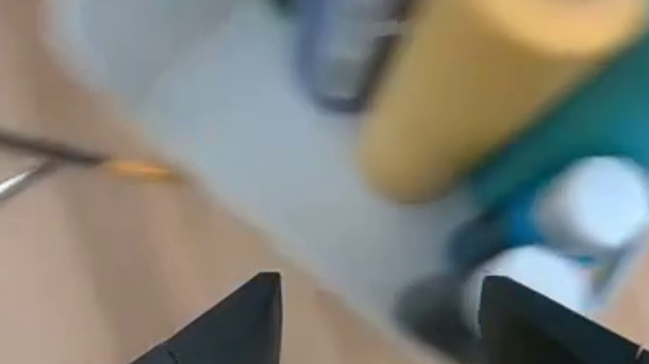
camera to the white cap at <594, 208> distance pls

0.159 metres

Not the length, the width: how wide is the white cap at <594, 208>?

0.034 metres

